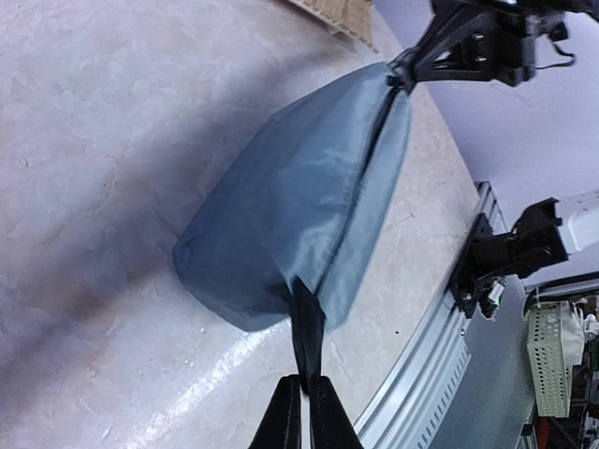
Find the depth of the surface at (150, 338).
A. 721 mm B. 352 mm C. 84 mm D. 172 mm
D

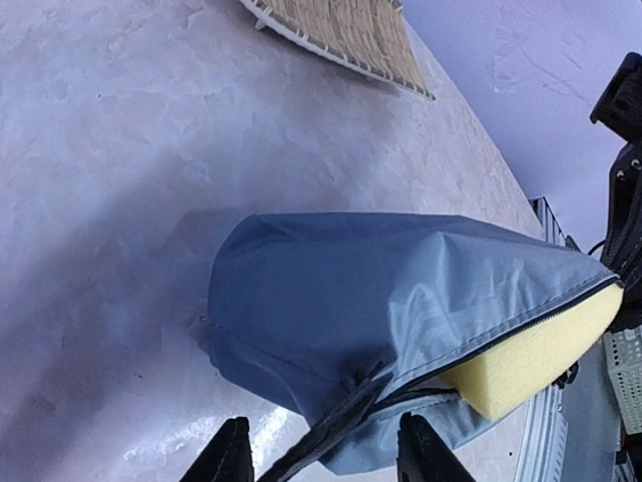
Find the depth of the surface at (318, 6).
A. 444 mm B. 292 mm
B

